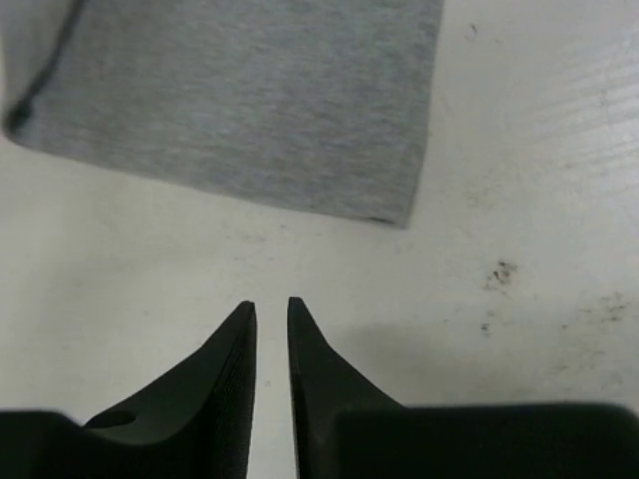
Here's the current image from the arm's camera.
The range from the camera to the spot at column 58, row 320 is 12 inches.
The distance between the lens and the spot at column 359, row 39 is 8 inches.
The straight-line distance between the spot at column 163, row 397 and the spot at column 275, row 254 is 6 inches.
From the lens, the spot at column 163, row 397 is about 3 inches away.
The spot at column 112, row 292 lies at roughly 11 inches from the camera.
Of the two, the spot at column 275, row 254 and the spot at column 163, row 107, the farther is the spot at column 163, row 107.
